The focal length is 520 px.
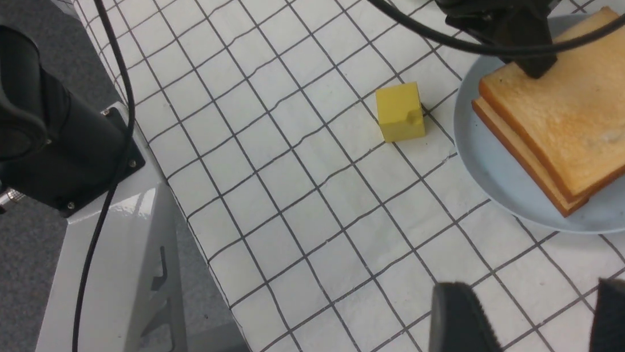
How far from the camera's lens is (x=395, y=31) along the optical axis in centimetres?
49.9

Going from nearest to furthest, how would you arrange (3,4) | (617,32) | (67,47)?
(617,32) < (67,47) < (3,4)

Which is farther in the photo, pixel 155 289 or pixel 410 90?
pixel 155 289

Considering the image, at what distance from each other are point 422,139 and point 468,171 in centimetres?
5.7

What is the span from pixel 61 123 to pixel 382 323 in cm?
31.0

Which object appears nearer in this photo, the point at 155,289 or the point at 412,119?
the point at 412,119

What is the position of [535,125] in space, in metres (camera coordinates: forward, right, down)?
(0.383, 0.165, -0.037)

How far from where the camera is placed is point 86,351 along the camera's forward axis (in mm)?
486

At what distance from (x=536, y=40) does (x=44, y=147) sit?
0.388 meters

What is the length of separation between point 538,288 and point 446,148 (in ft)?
0.439

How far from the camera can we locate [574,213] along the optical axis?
0.389 m

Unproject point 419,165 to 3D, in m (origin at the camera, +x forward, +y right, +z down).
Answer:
(0.441, 0.091, -0.009)

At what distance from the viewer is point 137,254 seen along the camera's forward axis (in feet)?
1.664

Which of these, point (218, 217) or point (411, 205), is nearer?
point (411, 205)

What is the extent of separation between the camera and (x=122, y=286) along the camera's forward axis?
1.653ft

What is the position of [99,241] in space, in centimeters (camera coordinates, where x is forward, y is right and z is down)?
(51.2, -20.8, 6.4)

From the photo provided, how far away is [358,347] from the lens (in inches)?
15.68

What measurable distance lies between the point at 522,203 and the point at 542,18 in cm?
13.9

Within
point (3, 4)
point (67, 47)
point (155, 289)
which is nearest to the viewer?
point (155, 289)

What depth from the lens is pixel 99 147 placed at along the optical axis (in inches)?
19.25

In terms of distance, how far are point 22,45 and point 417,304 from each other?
0.370 meters

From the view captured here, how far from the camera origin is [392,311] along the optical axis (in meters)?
0.401

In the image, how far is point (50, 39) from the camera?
1713 millimetres
